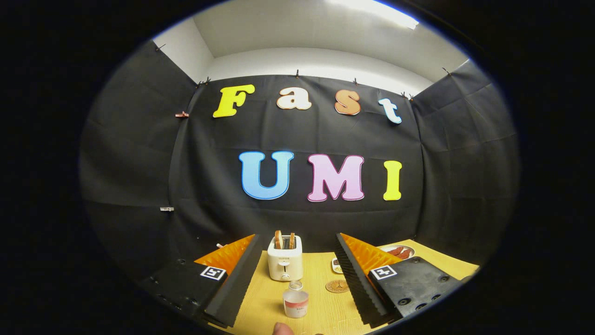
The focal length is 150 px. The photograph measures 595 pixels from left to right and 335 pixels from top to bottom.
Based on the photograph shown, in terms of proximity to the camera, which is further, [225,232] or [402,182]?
[402,182]

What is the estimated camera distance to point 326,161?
33.41 inches

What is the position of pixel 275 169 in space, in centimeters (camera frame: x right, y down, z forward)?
(-14.4, -2.6, 81.8)

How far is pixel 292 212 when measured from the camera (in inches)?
31.06

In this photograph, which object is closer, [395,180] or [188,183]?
[188,183]

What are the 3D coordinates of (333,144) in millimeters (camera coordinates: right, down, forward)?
(185, -196, 877)

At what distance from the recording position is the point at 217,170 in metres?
0.779

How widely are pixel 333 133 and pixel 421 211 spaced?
0.977 m

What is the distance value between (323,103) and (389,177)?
715 millimetres

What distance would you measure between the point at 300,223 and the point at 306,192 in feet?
0.652

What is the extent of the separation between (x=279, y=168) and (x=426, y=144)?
1206 millimetres

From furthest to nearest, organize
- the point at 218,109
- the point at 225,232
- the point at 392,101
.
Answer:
the point at 392,101 > the point at 218,109 > the point at 225,232

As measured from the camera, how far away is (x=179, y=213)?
0.702 m

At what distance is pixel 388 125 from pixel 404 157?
29.9 centimetres

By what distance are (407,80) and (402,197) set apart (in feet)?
5.245

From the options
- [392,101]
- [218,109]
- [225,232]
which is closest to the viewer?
[225,232]

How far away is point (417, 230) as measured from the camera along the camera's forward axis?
2.858 feet

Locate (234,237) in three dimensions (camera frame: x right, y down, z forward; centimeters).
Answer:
(-38.2, 41.4, 73.3)

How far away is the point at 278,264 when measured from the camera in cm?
39.7

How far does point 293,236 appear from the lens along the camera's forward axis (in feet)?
1.778

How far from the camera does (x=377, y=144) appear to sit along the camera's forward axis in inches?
36.16

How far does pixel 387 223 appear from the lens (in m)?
0.840

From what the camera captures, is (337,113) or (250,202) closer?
(250,202)
